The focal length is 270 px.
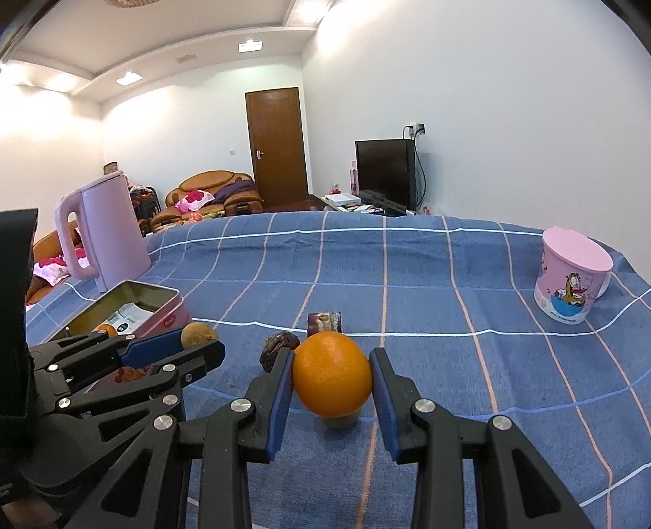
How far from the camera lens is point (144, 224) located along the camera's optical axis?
9.786 ft

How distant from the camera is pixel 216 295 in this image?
33.1cm

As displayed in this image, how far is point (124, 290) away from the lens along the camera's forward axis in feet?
0.974

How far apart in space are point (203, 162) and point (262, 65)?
192.6 cm

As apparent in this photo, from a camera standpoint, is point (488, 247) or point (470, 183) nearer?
point (488, 247)

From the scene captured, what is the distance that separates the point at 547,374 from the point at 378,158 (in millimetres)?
1807

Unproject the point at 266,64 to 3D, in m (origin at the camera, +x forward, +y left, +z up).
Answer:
(3.386, 0.983, 3.357)

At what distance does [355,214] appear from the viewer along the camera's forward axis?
1.286ft

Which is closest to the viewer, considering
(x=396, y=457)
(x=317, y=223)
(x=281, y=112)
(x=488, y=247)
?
(x=396, y=457)

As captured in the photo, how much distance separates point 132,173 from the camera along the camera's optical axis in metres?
3.306

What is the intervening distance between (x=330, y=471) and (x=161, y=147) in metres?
4.650

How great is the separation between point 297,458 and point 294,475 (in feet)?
0.043

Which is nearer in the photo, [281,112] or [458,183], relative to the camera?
[458,183]

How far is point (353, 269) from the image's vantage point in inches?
13.73

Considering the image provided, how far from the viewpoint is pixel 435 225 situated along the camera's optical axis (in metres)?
0.348

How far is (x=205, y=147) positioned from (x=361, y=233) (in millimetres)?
4231

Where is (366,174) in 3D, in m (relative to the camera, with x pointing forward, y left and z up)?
(1.968, -0.316, 0.711)

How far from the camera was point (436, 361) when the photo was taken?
19.5 centimetres

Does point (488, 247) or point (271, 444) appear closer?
point (271, 444)

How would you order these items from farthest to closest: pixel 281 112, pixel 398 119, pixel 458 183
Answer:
pixel 281 112 → pixel 398 119 → pixel 458 183

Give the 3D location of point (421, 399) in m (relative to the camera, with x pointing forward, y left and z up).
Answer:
(0.075, -0.032, -0.044)

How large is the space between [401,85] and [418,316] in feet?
5.943

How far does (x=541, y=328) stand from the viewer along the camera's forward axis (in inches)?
8.11
